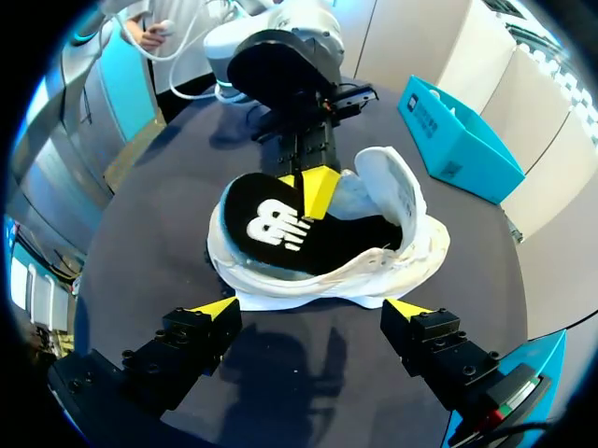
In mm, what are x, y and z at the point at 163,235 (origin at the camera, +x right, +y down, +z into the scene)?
(-212, 9, 222)

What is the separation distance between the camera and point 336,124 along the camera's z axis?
0.535ft

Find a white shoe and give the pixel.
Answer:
[411,252]

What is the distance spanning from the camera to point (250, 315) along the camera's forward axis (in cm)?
19.7

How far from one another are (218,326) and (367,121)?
51.6cm

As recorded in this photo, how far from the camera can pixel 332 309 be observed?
0.213 m

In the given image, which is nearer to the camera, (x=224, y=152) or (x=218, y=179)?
(x=218, y=179)

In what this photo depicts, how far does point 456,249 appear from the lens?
0.924ft

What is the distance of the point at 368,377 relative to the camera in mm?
175

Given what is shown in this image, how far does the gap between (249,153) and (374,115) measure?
14.55 inches

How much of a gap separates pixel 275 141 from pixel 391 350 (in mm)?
386

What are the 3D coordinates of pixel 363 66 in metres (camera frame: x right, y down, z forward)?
(0.451, -1.418, 1.231)

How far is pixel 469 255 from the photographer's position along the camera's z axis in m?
0.281

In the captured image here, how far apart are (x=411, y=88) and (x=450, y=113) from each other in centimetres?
24.5

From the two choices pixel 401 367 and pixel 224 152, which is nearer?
pixel 401 367

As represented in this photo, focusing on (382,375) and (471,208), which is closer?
(382,375)

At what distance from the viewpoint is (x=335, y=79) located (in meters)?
0.147

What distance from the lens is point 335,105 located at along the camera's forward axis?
0.144m
